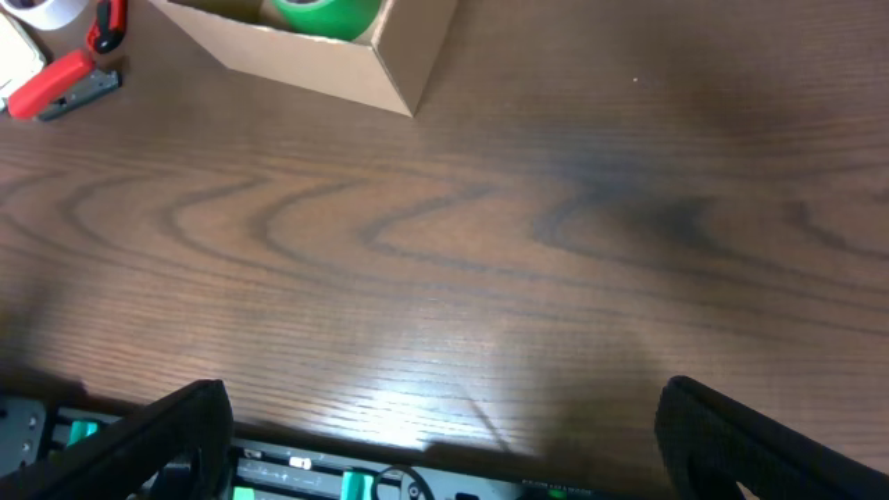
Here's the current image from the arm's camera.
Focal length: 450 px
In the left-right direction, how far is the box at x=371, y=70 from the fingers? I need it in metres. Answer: left: 0.049
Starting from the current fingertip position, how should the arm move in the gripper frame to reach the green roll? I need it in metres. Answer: left: 0.107 / up: 0.087 / forward: 0.330
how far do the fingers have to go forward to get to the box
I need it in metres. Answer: 0.257
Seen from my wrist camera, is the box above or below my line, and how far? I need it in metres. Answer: up: 0.054
